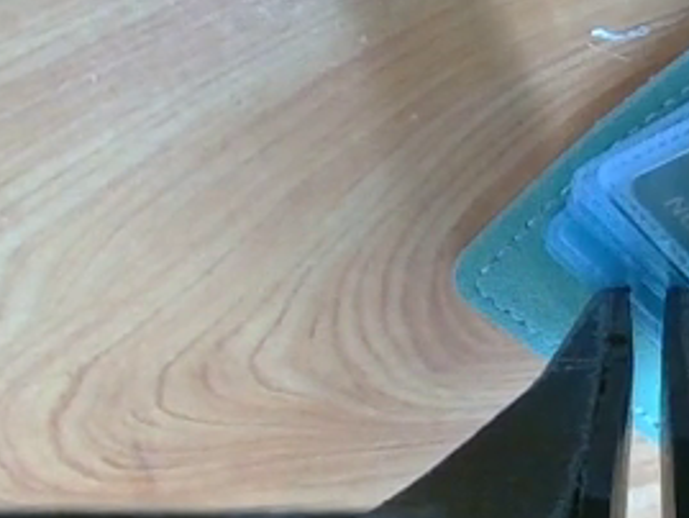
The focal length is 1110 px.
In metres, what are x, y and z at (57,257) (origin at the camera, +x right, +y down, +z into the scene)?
(-0.035, -0.001, 0.155)

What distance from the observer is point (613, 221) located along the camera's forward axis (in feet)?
0.456

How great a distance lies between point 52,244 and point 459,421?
59 millimetres

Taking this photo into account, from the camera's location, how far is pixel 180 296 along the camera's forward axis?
157mm

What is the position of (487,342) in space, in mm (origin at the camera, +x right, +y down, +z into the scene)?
(20, 12, 156)

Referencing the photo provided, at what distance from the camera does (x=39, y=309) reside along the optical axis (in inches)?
6.28

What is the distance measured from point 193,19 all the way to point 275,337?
0.045 metres

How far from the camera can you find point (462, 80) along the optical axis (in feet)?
0.449

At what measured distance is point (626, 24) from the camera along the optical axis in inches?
5.14

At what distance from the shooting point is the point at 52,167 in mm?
149

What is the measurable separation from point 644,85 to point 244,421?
0.242 ft

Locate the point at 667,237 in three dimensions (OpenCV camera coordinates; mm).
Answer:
(41, -3, 137)

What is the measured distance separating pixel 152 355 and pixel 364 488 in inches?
1.42

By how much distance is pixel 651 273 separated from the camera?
141 millimetres

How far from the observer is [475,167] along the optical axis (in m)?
0.142

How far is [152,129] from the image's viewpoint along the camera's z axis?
145 mm

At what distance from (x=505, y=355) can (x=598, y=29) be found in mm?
49
